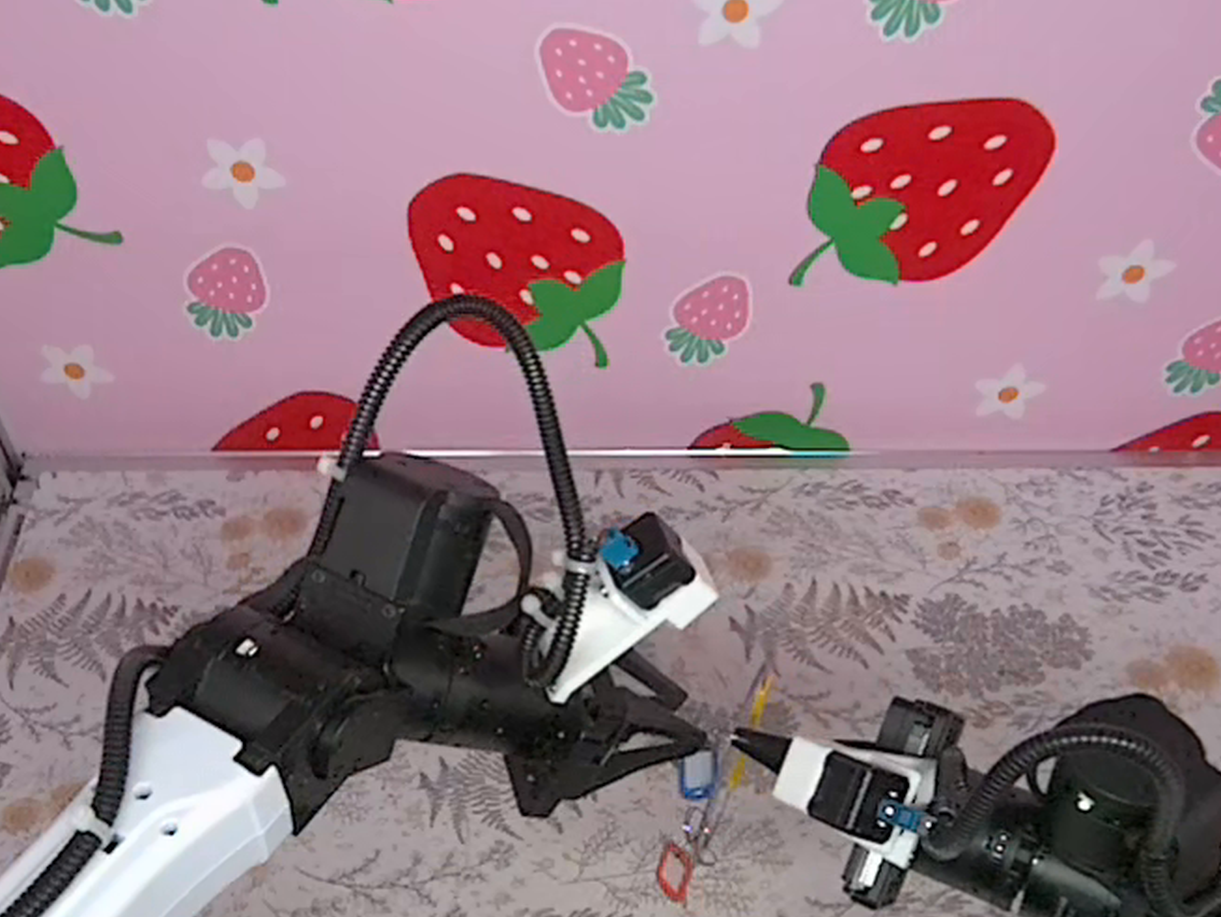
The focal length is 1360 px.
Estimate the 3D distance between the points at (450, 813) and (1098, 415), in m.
0.696
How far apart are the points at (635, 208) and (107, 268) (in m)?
0.435
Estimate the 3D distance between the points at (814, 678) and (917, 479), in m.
0.251
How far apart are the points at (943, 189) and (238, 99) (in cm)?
54.7
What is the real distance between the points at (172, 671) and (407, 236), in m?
0.653
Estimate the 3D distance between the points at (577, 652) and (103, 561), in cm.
70.4
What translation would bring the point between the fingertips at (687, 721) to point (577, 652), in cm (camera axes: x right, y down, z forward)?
-5.8, -4.1, -11.0
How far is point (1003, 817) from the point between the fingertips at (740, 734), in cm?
14.0
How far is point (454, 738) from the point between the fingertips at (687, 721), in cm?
14.2
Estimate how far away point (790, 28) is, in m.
0.972
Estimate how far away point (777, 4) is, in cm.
96.1
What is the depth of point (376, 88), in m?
1.006
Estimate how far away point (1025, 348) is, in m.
1.199
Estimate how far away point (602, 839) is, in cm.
100.5
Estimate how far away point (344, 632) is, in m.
0.579
